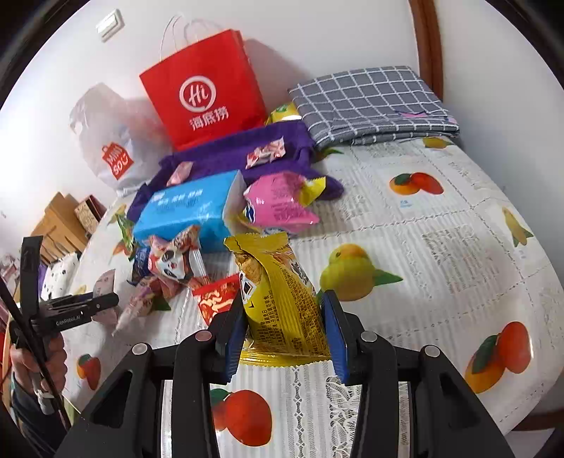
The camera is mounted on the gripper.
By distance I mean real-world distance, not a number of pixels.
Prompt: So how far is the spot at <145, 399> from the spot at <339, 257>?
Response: roughly 19.7 centimetres

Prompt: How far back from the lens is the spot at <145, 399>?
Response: The depth is 4.2 centimetres.

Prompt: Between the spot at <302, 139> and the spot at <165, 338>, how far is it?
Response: It comes to 34.1 centimetres.

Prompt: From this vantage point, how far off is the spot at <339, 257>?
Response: Roughly 21.1 centimetres.

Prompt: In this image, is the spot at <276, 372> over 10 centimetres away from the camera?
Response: Yep

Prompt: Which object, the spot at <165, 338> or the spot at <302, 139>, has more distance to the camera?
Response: It's the spot at <302, 139>.

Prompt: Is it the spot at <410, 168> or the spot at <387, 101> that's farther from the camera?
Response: Farther: the spot at <387, 101>

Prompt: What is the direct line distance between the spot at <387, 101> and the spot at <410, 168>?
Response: It comes to 21.7 centimetres.

